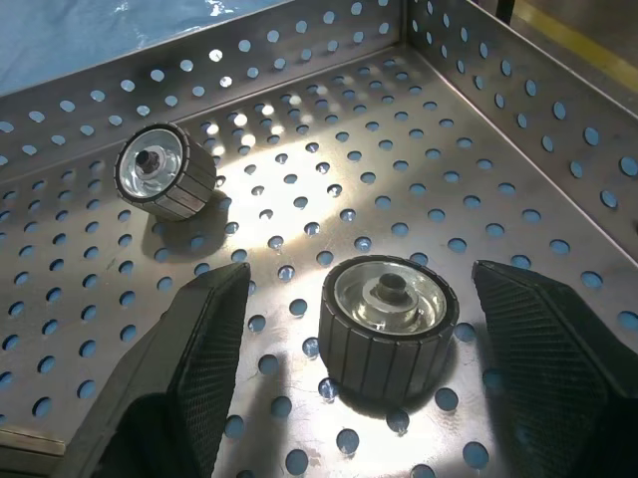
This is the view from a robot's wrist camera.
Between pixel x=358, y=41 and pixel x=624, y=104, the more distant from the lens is pixel x=358, y=41.
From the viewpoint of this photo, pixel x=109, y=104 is 19.7 cm away.
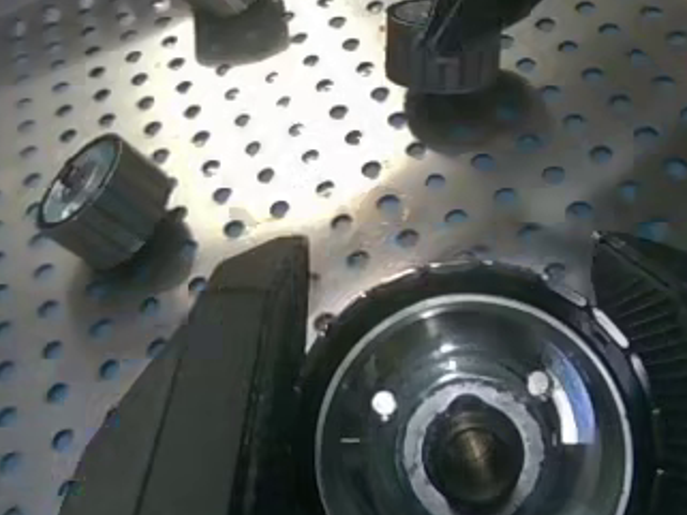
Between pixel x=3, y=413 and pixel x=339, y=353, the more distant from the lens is pixel x=3, y=413.
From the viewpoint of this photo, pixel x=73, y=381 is 23.1 cm away.
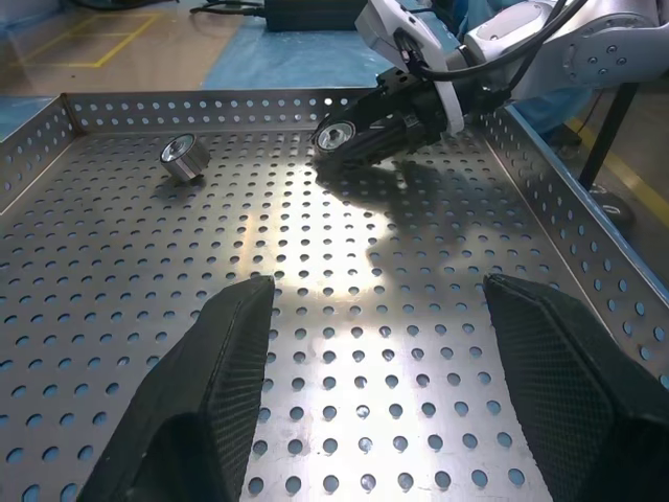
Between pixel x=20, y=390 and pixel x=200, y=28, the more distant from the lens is pixel x=200, y=28.
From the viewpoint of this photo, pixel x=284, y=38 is 64.0 cm away.
